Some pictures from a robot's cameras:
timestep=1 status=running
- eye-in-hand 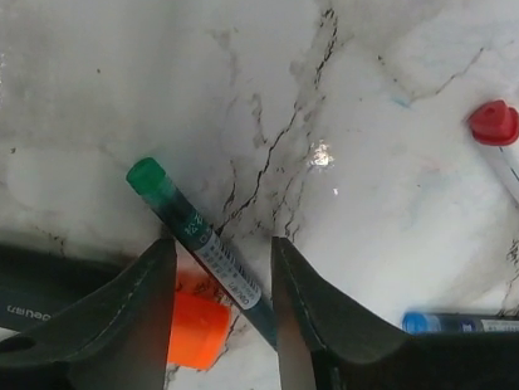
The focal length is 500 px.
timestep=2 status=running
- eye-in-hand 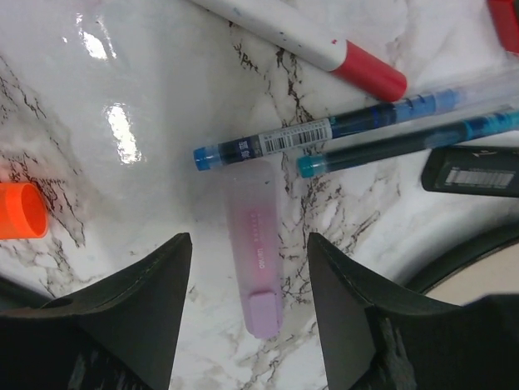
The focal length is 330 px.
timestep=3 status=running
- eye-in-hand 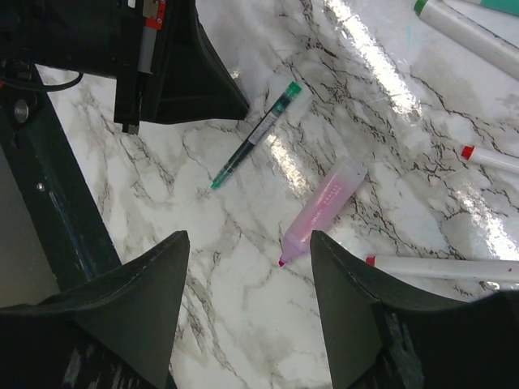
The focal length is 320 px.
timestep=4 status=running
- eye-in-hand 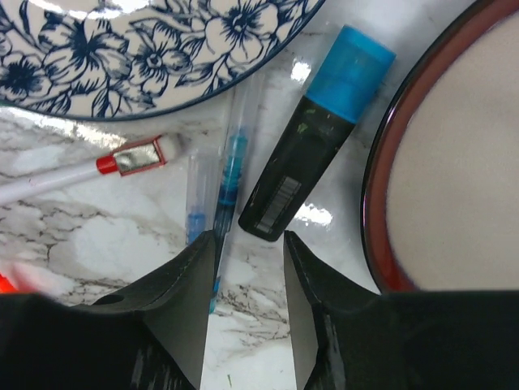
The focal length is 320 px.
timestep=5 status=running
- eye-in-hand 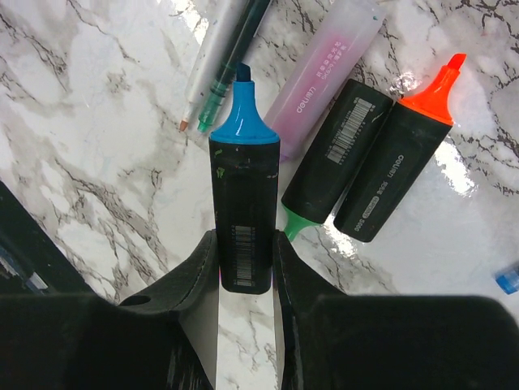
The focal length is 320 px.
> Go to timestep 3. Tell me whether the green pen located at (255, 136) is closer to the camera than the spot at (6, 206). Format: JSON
{"estimate": true}
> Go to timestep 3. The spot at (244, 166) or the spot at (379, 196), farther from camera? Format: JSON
{"estimate": "spot at (244, 166)"}
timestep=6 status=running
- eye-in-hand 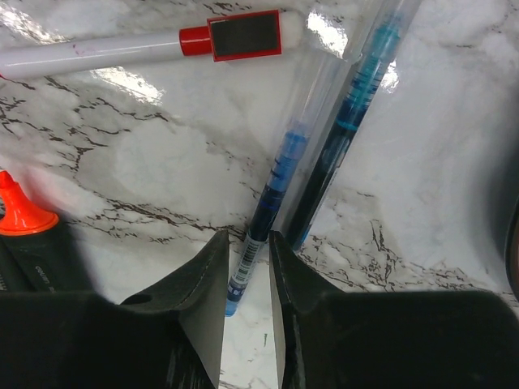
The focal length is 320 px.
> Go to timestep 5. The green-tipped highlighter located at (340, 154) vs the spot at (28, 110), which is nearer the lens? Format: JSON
{"estimate": "green-tipped highlighter located at (340, 154)"}
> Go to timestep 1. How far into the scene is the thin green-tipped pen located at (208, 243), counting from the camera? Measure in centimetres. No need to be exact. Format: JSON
{"estimate_cm": 14}
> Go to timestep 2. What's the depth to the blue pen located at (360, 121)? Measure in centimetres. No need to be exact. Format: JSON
{"estimate_cm": 13}
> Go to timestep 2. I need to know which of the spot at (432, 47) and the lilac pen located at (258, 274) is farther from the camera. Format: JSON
{"estimate": "lilac pen located at (258, 274)"}
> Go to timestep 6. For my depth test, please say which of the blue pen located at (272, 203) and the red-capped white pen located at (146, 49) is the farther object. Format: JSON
{"estimate": "blue pen"}
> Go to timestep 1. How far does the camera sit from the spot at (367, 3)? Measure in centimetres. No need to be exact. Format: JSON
{"estimate_cm": 12}
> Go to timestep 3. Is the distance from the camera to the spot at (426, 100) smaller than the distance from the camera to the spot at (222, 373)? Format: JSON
{"estimate": true}
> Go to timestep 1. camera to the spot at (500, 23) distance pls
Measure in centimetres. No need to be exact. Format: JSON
{"estimate_cm": 13}
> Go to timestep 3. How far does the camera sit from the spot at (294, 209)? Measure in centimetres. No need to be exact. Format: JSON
{"estimate_cm": 26}
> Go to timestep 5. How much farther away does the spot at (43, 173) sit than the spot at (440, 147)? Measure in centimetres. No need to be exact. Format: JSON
{"estimate_cm": 7}
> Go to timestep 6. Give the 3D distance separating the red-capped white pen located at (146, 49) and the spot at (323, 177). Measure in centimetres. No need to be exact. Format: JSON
{"estimate_cm": 8}
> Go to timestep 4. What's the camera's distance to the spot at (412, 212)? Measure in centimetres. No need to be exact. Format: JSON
{"estimate_cm": 16}
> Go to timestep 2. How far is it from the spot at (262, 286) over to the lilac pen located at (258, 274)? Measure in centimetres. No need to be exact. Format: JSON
{"estimate_cm": 1}
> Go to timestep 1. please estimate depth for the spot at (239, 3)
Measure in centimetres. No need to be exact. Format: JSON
{"estimate_cm": 11}
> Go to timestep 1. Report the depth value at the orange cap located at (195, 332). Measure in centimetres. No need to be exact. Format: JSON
{"estimate_cm": 15}
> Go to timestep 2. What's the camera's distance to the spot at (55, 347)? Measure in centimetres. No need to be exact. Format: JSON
{"estimate_cm": 5}
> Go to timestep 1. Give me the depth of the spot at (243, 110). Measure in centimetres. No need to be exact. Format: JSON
{"estimate_cm": 13}
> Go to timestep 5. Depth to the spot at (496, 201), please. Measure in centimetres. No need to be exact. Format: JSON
{"estimate_cm": 16}
